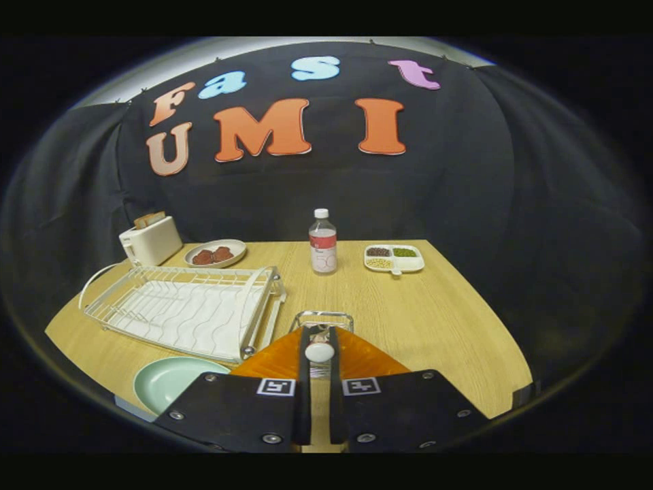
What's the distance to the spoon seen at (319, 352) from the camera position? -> 9.9 cm
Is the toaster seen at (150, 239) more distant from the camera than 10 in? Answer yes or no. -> yes
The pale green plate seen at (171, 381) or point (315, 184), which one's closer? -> the pale green plate seen at (171, 381)
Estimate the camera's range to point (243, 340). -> 24.3 cm
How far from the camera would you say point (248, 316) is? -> 36.7 cm
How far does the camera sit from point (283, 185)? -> 65.9 cm
